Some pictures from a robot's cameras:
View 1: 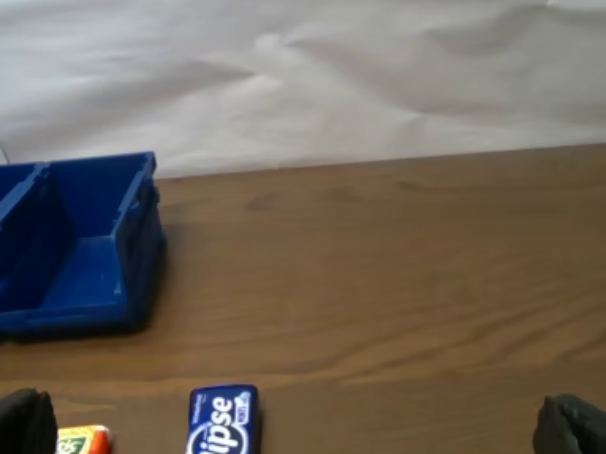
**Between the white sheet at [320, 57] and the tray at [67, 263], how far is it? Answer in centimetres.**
About 33.0 centimeters apart.

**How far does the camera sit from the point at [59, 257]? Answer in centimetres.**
Maybe 45.0 centimeters.

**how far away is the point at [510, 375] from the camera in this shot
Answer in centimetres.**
It's roughly 32.3 centimeters from the lens.

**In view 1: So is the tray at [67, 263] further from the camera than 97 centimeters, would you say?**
nope

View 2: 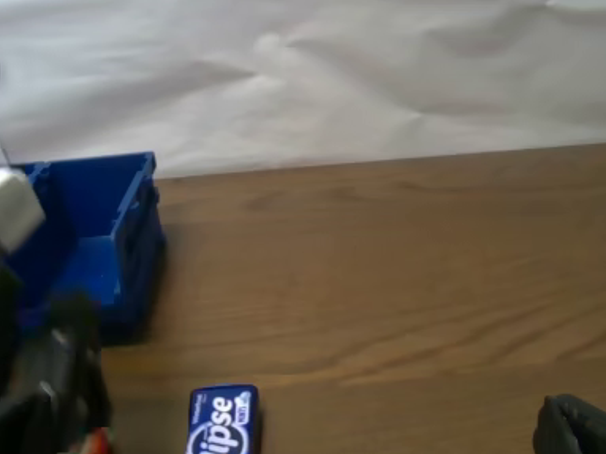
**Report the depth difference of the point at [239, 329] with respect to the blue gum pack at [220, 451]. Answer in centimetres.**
It's 12.5 centimeters farther away.

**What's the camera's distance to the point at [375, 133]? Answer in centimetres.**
61.1 centimeters.

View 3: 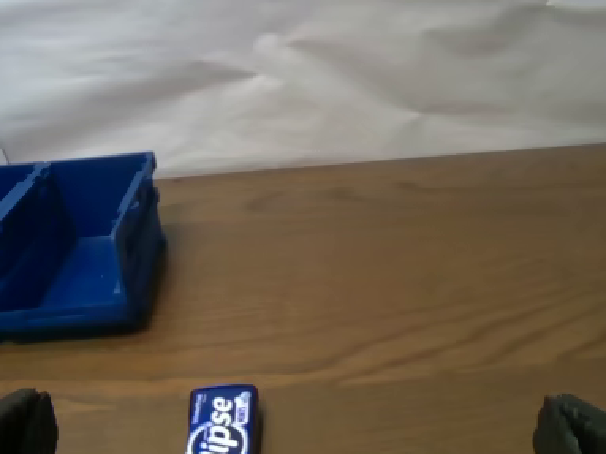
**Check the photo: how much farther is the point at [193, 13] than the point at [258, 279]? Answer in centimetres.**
9.6 centimeters behind.

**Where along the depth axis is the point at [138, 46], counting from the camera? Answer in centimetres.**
Roughly 53.5 centimeters.

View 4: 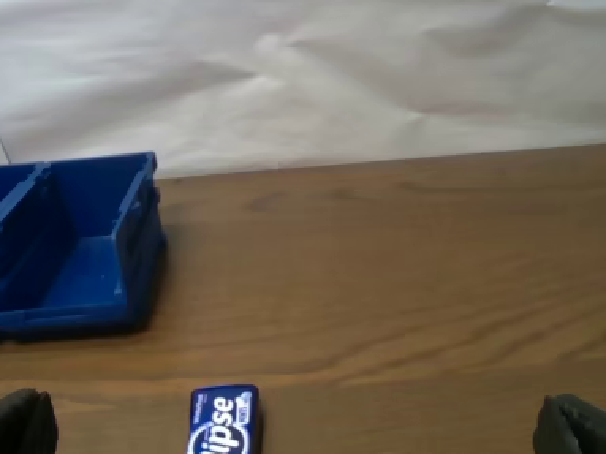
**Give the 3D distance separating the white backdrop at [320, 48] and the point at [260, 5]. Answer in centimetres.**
The distance is about 7.6 centimeters.

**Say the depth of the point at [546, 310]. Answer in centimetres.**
The depth is 37.5 centimeters.

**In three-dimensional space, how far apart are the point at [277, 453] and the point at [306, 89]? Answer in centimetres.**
Looks like 40.4 centimeters.

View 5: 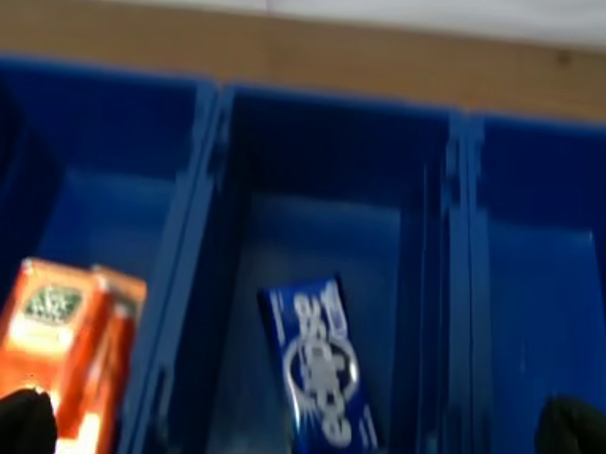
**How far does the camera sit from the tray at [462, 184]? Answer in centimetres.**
It's 19.3 centimeters away.

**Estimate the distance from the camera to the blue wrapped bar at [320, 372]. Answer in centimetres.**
It's roughly 21.4 centimeters from the lens.

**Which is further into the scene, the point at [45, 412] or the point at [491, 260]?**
The point at [491, 260], by depth.

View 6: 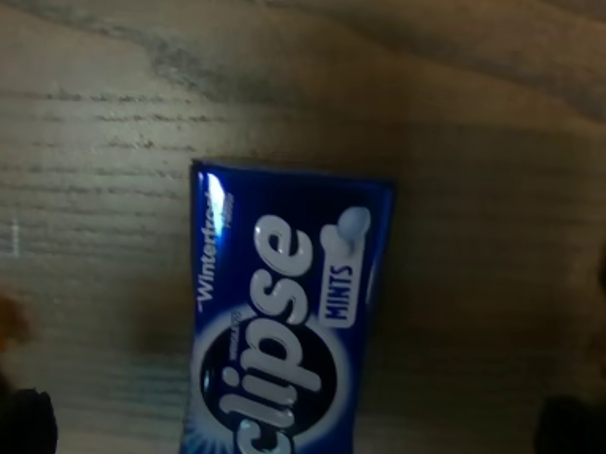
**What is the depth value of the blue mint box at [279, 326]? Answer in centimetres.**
Somewhere near 9.6 centimeters.

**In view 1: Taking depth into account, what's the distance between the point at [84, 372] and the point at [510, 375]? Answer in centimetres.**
Somewhere around 27.7 centimeters.

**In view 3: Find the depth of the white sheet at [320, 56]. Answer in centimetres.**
Roughly 56.0 centimeters from the viewpoint.

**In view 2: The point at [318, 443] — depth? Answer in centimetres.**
Maybe 28.5 centimeters.

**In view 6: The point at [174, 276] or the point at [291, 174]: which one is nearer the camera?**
The point at [291, 174] is nearer.

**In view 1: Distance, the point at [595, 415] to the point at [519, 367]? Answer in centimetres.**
Somewhere around 26.6 centimeters.

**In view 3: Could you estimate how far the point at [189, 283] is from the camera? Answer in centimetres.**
It's about 42.7 centimeters away.

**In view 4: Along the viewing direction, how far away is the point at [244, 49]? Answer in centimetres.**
Roughly 54.8 centimeters.

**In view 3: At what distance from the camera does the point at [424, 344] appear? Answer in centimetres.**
Somewhere near 35.1 centimeters.

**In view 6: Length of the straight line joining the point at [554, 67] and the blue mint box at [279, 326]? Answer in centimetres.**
8.3 centimeters

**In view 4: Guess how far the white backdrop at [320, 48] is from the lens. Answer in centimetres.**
55.5 centimeters, roughly.

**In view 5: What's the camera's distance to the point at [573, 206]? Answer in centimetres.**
Somewhere near 24.7 centimeters.

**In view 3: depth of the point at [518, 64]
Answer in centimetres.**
Around 58.7 centimeters.

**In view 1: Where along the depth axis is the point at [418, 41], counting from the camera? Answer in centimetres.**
I'd estimate 56.3 centimeters.

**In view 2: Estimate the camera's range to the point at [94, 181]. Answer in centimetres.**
46.8 centimeters or so.

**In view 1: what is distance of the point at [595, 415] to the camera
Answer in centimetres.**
Depth: 8.4 centimeters.

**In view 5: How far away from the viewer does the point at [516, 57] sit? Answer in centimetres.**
33.2 centimeters.

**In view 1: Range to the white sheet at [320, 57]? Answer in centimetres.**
That's 56.1 centimeters.

